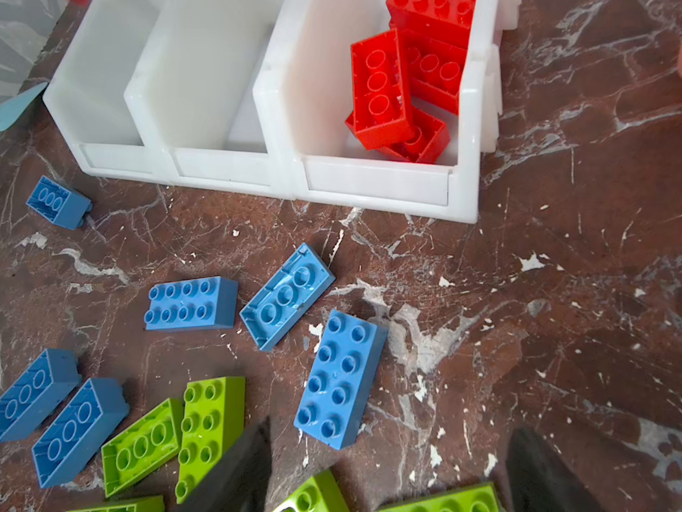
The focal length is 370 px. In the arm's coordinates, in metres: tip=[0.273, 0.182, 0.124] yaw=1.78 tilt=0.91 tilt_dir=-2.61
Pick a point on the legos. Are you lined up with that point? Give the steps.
Legos: pixel (339, 378)
Going straight down, the gripper lands at: (460, 415)
Offset right in the image ~ -0.063 m
Offset up in the image ~ 0.017 m
Image right, in the arm's axes = (cos(yaw), sin(yaw)) = (cos(1.78), sin(1.78)) = (-0.208, 0.978)
Image up, in the arm's axes = (-sin(yaw), cos(yaw)) = (-0.978, -0.208)
Move = offset right * image right + offset up * image up = -0.063 * (-0.208, 0.978) + 0.017 * (-0.978, -0.208) = (-0.004, -0.065) m
Target = tip + move = (0.273, 0.182) + (-0.004, -0.065) = (0.269, 0.117) m
Length of the move = sqrt((-0.004)**2 + (-0.065)**2) = 0.065 m
Lined up (within 0.02 m)? 0.065 >= 0.02, so no
